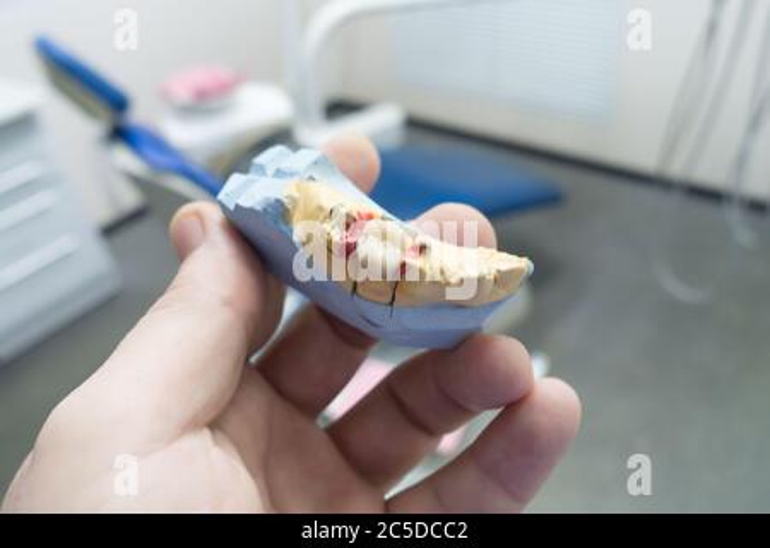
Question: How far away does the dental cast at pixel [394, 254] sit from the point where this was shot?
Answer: It's roughly 22.6 cm from the lens.

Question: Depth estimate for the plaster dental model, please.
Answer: Estimated at 22.6 cm.

